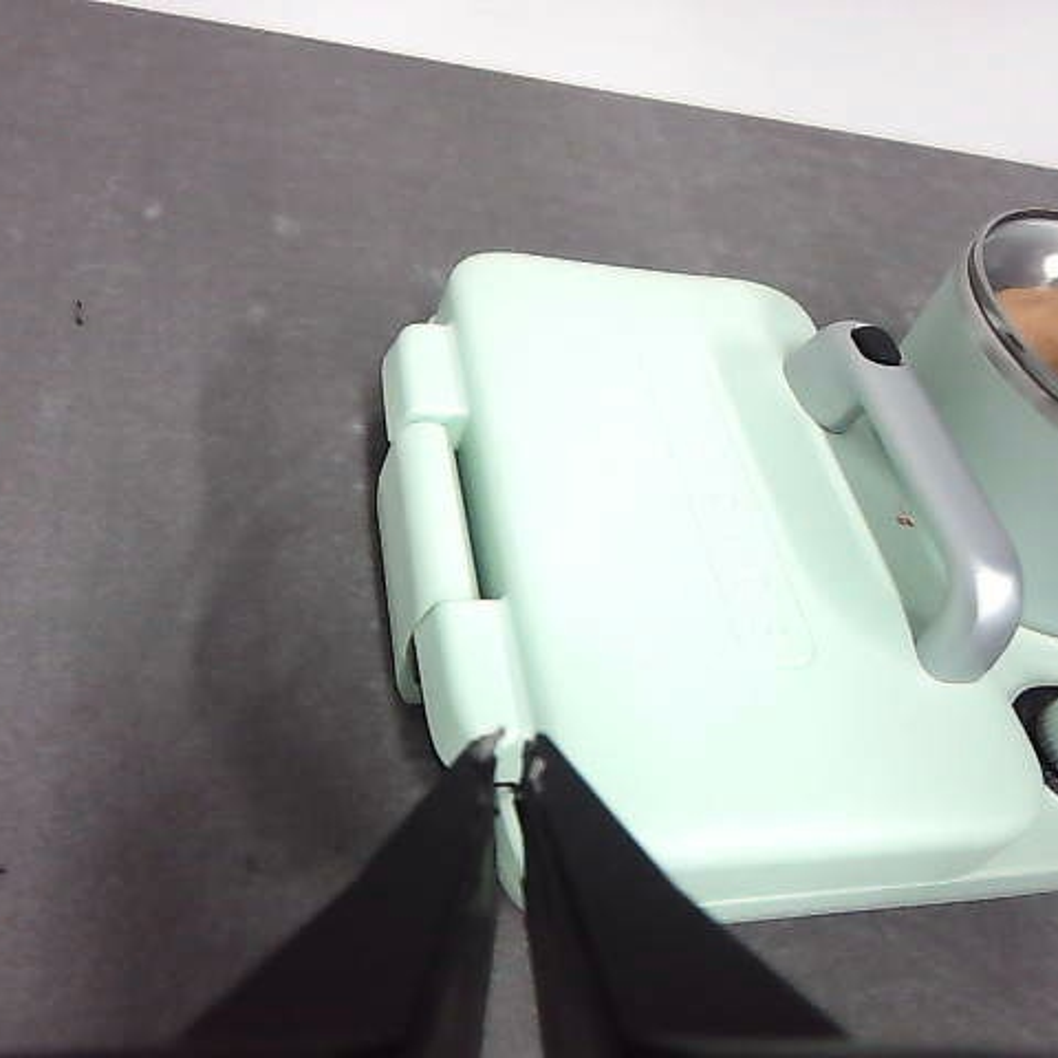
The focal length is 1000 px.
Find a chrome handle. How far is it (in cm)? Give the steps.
Location: (849, 373)
Endpoints: (834, 325), (993, 659)
Span in pixels = sqrt((993 - 834)^2 + (659 - 325)^2) = 370 px
Real span: about 13.5 cm
Distance = focal length * real span / span in pixels = 1000 * 13.5 / 370 = 36.5 cm
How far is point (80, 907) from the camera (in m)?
0.297
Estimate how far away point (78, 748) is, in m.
0.325
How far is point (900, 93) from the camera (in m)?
0.760
